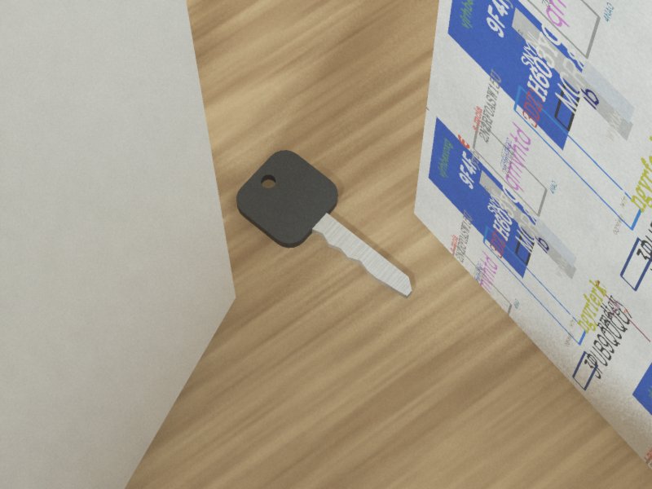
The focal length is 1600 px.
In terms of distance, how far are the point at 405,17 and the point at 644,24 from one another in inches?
7.60

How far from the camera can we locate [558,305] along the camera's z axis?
1.254 feet

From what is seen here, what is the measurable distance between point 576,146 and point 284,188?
128 millimetres

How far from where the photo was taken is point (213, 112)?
44.1 centimetres

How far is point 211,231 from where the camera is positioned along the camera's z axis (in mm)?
365

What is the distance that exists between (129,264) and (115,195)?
0.03 meters

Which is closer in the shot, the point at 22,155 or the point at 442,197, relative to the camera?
the point at 22,155

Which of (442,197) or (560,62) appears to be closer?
(560,62)

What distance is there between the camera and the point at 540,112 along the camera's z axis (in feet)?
1.05

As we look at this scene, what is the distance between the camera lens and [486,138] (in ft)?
1.16

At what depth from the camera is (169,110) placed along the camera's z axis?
296 mm

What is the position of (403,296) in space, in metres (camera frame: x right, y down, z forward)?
(0.020, 0.014, 0.420)

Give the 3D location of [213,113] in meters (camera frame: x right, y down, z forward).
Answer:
(-0.031, -0.036, 0.441)

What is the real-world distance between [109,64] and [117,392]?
0.373 feet

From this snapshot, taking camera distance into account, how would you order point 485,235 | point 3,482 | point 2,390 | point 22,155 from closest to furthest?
point 22,155, point 2,390, point 3,482, point 485,235

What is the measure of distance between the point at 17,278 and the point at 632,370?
0.16 meters

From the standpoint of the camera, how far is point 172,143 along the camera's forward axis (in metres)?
0.31

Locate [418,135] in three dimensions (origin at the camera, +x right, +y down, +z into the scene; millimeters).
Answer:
(25, -30, 438)

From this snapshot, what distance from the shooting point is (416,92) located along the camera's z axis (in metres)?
0.44

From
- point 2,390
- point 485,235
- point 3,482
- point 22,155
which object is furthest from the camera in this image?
point 485,235

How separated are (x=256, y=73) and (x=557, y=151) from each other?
141 mm

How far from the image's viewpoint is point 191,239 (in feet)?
1.15

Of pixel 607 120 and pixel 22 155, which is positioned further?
pixel 607 120
